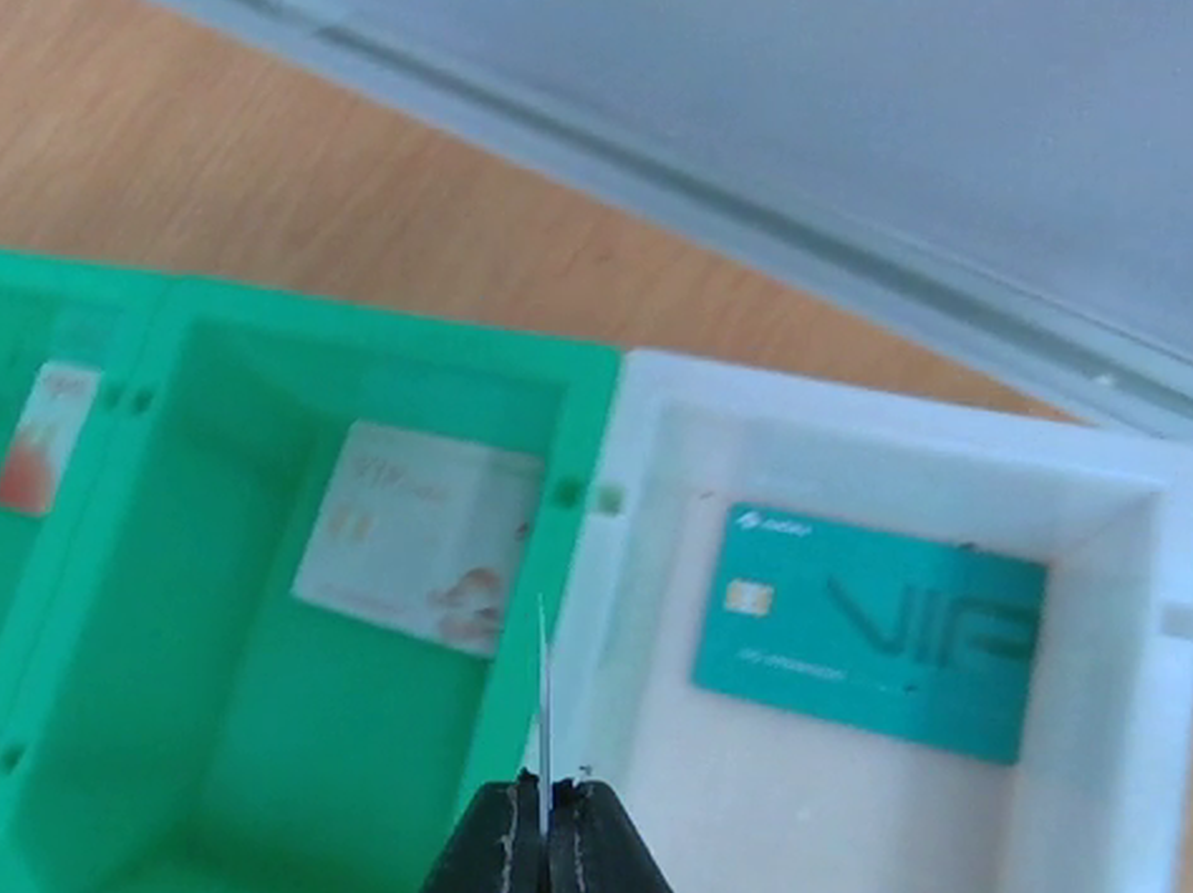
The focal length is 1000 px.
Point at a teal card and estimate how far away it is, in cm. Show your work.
Position in the image: (901, 636)
Endpoints: (709, 593), (1029, 666)
Span in the image = √((1029 - 709)² + (666 - 593)²) = 328 px
Real span ≈ 8.4 cm
Distance from the camera = focal length × real span / span in the image = 1000 × 8.4 / 328 = 25.6 cm
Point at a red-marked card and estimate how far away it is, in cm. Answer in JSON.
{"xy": [59, 402], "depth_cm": 34.4}
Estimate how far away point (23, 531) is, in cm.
33.7
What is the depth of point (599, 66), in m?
0.334
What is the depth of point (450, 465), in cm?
30.0
